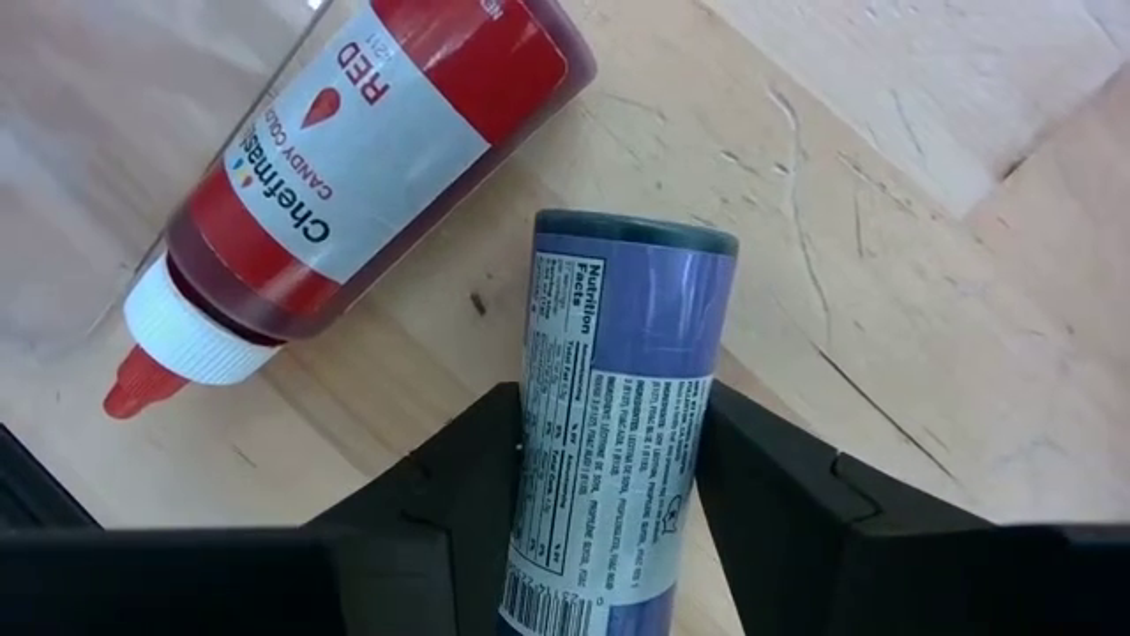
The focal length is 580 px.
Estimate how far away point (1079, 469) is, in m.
0.11
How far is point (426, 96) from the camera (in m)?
0.09
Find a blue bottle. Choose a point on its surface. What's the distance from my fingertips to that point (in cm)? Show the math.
Where the fingertips would meet: at (617, 414), depth ~ 10.9 cm
Blue bottle: at (610, 416), depth ~ 8.6 cm
Ahead = object depth - fingertip depth = 8.6 - 10.9 = -2.3 cm
Right of the fingertips ~ -0.3 cm
Down from the fingertips ~ -0.4 cm
Distance = sqrt(ahead**2 + right**2 + down**2) = sqrt((-2.3)**2 + (-0.3)**2 + (-0.4)**2) = 2.4 cm
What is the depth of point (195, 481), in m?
0.14
